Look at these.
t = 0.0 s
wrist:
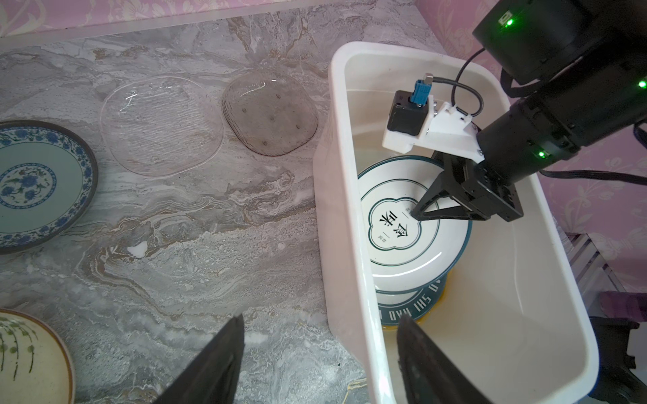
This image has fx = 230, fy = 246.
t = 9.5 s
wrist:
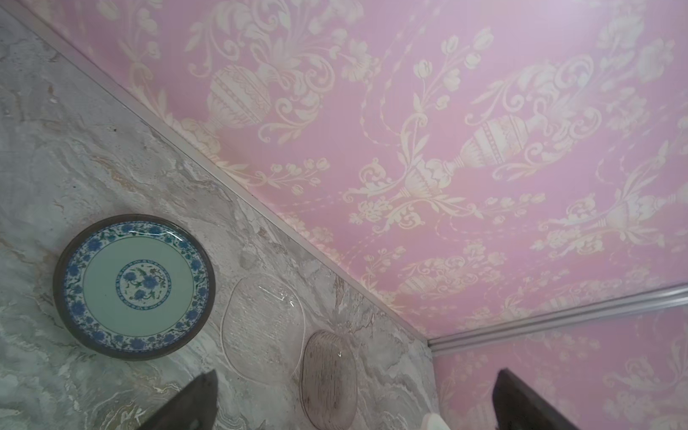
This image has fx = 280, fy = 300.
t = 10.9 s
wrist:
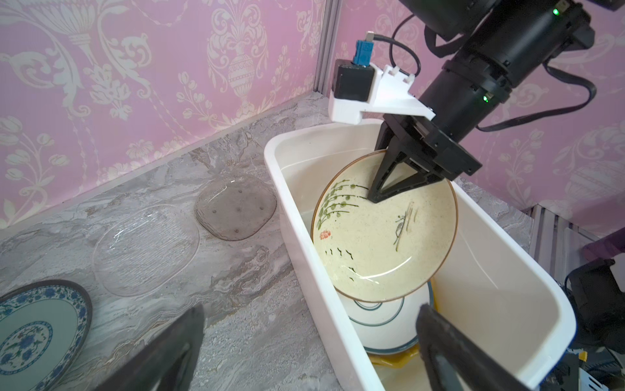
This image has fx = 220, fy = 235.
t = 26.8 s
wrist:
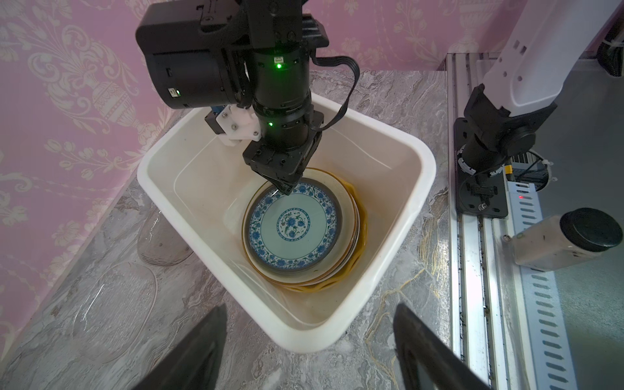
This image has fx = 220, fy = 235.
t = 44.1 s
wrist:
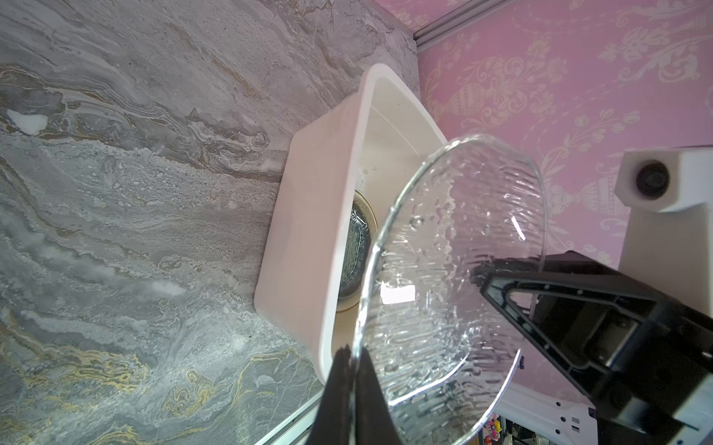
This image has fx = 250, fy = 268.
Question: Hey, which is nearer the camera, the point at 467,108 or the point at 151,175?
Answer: point at 151,175

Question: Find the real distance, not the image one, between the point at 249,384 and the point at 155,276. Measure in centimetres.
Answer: 18.3

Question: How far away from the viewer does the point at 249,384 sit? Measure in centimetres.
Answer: 34.1

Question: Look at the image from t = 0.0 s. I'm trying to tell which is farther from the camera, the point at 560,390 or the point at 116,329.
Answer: point at 116,329

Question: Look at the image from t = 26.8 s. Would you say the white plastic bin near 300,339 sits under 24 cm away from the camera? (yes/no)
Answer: Yes.

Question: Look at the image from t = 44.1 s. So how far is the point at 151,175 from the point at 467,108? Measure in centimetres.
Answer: 74.0

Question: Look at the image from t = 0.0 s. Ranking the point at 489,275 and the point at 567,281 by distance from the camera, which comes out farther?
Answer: point at 489,275

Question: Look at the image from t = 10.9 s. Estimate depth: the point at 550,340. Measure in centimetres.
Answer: 19.0

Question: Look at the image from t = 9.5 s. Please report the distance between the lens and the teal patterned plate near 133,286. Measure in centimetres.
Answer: 31.9

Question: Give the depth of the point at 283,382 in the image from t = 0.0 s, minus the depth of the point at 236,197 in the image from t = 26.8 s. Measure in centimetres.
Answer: -17.8

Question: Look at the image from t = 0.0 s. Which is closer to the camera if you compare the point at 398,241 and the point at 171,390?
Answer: point at 171,390

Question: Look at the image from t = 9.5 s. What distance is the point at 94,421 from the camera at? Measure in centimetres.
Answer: 25.6

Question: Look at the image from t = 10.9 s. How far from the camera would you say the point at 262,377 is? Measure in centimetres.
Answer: 28.9

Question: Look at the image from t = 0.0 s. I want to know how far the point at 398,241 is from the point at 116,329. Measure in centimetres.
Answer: 35.1

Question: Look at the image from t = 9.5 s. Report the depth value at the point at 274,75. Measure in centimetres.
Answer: 39.9

